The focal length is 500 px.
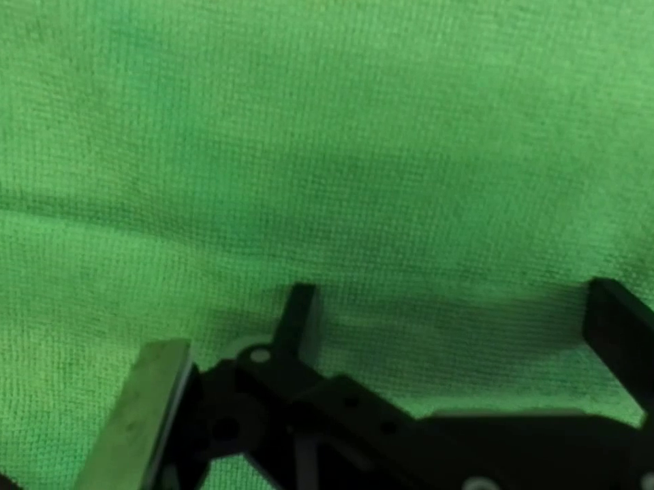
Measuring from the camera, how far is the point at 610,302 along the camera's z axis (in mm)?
139

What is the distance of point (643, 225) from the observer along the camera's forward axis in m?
0.14

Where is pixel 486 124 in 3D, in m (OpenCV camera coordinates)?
(0.046, -0.035, 0.141)

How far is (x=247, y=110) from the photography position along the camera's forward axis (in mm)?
146

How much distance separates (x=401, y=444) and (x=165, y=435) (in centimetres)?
4.2

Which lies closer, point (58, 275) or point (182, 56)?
point (182, 56)

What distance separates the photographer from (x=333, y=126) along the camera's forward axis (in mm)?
145

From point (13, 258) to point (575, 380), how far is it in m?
0.18

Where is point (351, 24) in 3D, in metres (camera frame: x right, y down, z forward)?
(0.007, -0.060, 0.136)

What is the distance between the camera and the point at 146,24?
140 millimetres

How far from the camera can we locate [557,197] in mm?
145

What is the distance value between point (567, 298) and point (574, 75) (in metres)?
0.07

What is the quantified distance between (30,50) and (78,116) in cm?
2.0

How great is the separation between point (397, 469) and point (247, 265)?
3.87 inches

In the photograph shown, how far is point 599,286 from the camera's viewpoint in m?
0.15

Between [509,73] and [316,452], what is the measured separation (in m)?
0.11

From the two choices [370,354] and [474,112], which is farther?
[370,354]

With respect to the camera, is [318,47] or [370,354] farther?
[370,354]

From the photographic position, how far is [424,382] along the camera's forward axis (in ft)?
0.54

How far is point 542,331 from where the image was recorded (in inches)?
6.22

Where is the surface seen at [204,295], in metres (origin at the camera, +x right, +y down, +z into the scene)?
(-0.039, 0.016, 0.164)
